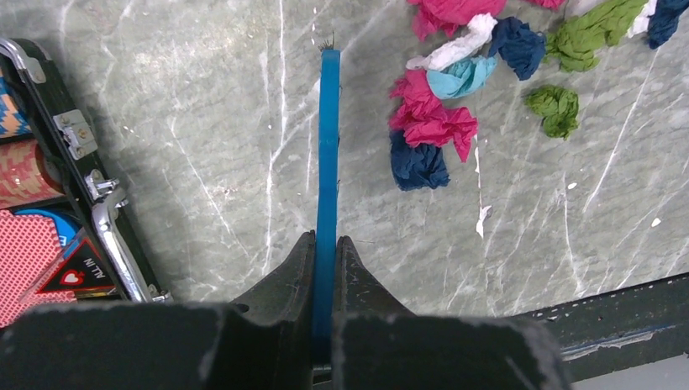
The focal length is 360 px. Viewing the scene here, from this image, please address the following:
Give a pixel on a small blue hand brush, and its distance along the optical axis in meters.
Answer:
(328, 137), 0.147 meters

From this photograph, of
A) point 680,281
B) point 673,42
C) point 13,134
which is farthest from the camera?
point 680,281

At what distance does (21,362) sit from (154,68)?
0.842 ft

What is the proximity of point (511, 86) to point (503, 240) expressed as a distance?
13.8 centimetres

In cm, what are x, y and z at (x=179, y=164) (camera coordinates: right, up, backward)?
(-12.4, 2.3, -27.3)

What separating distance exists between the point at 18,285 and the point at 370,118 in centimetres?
29.0

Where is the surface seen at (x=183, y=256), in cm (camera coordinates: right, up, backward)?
(-13.5, -5.2, -30.3)

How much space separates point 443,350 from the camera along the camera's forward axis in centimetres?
3.3

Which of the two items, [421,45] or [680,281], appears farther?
[680,281]

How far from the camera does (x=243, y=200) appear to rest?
0.950 ft

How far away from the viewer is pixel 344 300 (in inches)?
3.27

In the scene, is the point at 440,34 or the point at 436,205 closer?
the point at 440,34

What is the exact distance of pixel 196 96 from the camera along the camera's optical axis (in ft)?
0.838

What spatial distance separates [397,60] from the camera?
10.30 inches

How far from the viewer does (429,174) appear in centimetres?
27.6

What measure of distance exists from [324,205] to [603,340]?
1.387ft

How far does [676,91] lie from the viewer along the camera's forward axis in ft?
0.964

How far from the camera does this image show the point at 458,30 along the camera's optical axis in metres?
0.253
